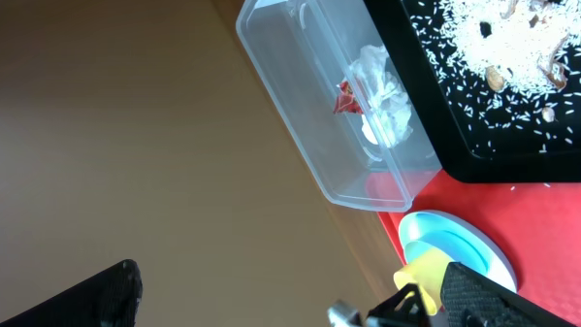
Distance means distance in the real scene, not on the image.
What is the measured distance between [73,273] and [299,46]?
1.793 feet

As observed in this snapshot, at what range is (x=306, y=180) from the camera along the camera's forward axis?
75.9cm

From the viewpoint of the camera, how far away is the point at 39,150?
53.8 cm

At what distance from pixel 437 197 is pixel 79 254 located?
60.6cm

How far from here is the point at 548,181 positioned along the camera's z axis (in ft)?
0.97

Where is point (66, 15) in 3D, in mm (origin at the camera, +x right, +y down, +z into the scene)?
(-408, -270, 564)

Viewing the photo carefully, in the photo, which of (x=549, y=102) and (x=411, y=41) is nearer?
(x=549, y=102)

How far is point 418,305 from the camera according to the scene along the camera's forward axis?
1.314 ft

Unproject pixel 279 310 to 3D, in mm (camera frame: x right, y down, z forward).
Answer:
(-24, 330, 711)

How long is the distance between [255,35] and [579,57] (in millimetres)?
366

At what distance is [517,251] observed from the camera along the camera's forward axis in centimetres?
39.4

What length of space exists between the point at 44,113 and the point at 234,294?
0.50 meters

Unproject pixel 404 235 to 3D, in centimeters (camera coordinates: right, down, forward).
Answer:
(19.6, 12.3, 53.7)

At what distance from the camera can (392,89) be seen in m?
0.39

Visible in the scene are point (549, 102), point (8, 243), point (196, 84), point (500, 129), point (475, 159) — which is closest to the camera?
point (549, 102)

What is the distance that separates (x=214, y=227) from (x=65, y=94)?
0.37 meters

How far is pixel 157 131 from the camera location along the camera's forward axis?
622 millimetres

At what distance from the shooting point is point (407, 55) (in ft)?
1.17

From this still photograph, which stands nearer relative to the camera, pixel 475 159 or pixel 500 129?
pixel 500 129

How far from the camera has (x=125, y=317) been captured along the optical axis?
0.09 meters

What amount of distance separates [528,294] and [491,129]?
0.801 ft

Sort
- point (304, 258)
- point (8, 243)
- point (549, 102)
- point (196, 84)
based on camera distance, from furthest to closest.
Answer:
1. point (304, 258)
2. point (196, 84)
3. point (8, 243)
4. point (549, 102)

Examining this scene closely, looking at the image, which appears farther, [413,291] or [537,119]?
[413,291]
